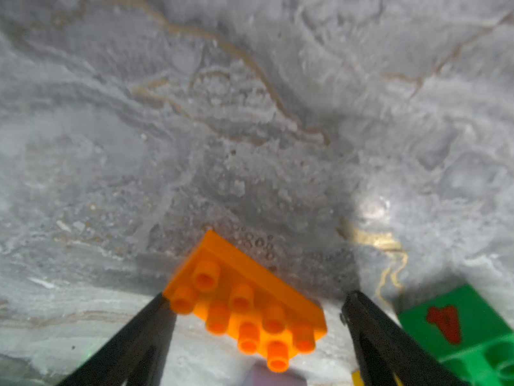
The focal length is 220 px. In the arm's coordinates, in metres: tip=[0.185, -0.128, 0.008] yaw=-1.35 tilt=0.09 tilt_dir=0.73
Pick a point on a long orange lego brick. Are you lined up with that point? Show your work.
Long orange lego brick: pixel (245, 300)
Going straight down, the gripper lands at: (261, 304)
Gap right in the image ≈ -0.006 m
Gap up in the image ≈ 0.014 m
Image right, in the arm's axes = (cos(yaw), sin(yaw)) = (cos(-1.35), sin(-1.35)) = (0.219, -0.976)
Image up, in the arm's axes = (-sin(yaw), cos(yaw)) = (0.976, 0.219)
Move = gap right × image right + gap up × image up = -0.006 × (0.219, -0.976) + 0.014 × (0.976, 0.219) = (0.012, 0.009) m
Target = tip + move = (0.185, -0.128) + (0.012, 0.009) = (0.197, -0.119) m
Distance to move = √(0.012² + 0.009²) = 0.015 m
Lined up (within 0.02 m)? 0.015 < 0.02, so yes
